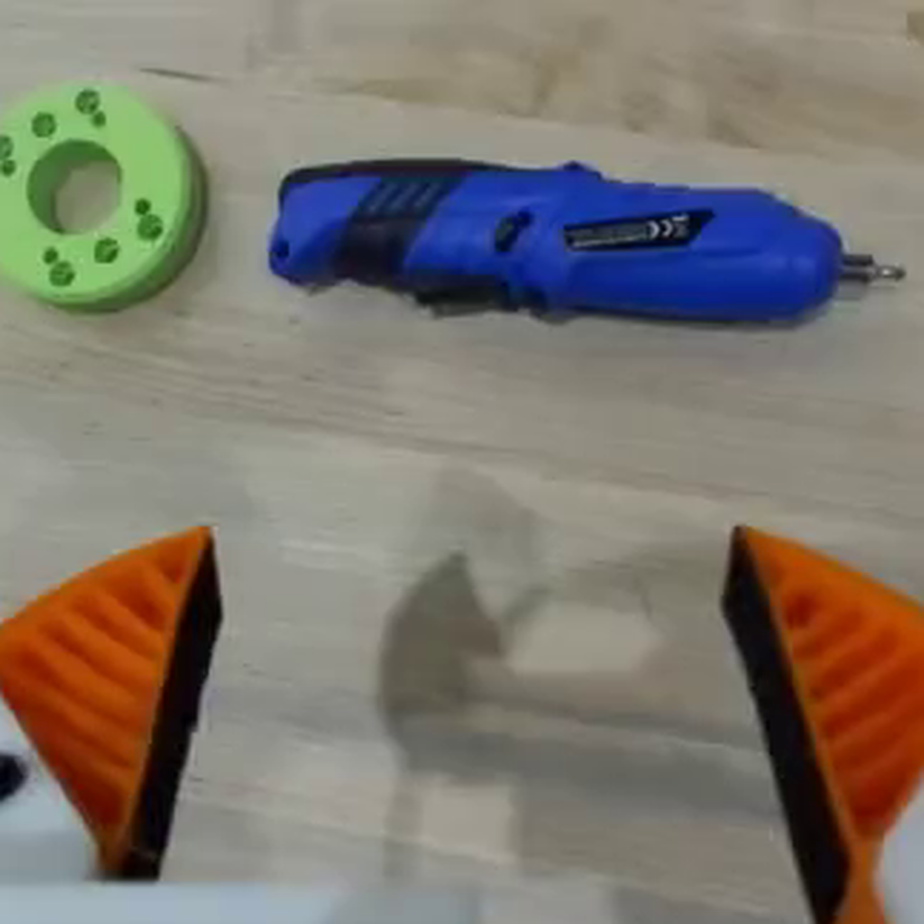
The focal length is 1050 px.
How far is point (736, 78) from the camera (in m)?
0.40
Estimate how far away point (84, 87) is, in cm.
40.5
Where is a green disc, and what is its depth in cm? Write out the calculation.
Position in the image: (78, 127)
Endpoints: (85, 84), (85, 307)
Size in the image = 307 - 84 = 223 px
Physical size ≈ 8.9 cm
Distance from the camera = focal length * physical size / size in the image = 1050 * 8.9 / 223 = 41.9 cm
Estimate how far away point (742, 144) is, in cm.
40.2
